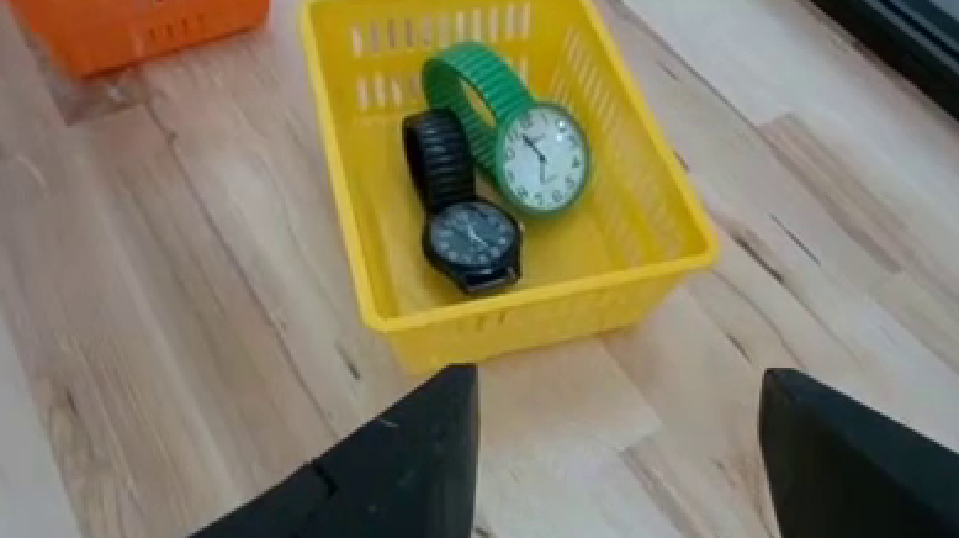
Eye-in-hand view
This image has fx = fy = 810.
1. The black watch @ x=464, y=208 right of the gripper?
No.
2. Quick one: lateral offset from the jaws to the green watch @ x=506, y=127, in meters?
Left 0.026 m.
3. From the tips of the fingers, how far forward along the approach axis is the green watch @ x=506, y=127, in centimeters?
20.5 cm.
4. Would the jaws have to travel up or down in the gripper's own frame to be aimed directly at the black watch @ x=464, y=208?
Down.
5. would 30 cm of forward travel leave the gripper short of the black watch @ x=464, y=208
No.
